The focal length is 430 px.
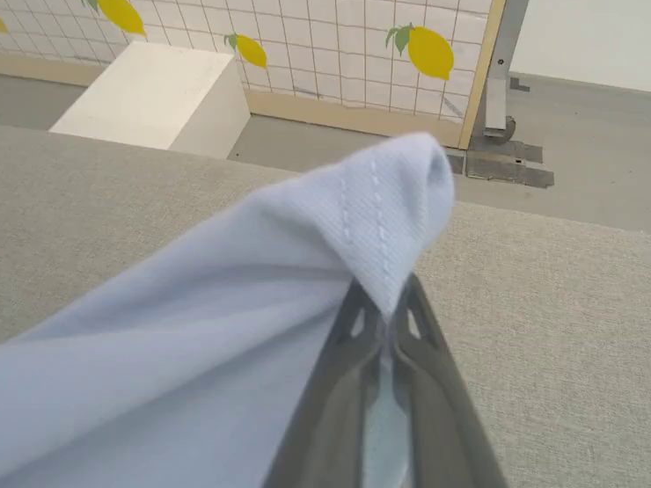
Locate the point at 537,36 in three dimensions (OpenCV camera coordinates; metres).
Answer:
(0.421, -0.411, 0.809)

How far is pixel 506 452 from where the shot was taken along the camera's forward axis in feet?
0.775

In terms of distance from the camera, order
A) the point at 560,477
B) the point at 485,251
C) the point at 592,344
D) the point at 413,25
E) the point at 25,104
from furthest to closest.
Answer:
the point at 25,104 → the point at 413,25 → the point at 485,251 → the point at 592,344 → the point at 560,477

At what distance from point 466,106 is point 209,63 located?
49.2 cm

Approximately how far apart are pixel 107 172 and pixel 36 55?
856 mm

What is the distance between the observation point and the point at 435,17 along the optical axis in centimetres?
67.1

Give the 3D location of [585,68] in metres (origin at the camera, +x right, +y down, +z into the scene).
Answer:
(0.533, -0.361, 0.828)

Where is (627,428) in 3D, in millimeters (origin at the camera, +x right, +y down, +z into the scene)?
(180, 111, 240)

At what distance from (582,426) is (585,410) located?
11 millimetres

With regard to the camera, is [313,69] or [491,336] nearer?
[491,336]

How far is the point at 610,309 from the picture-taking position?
286 millimetres

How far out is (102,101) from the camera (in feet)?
2.647

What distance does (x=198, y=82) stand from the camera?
814 mm

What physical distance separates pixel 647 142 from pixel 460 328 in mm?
873

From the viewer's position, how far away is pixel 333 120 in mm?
916

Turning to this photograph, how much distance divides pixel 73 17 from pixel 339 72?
1.792ft

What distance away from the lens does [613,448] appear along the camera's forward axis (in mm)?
234

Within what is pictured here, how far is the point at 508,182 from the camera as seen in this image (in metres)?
0.806

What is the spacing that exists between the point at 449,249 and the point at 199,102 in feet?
2.011

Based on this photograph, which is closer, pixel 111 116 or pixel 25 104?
pixel 111 116

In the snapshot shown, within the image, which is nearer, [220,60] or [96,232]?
[96,232]

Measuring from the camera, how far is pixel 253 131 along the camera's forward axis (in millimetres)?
956

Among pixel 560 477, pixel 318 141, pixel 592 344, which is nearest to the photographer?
pixel 560 477
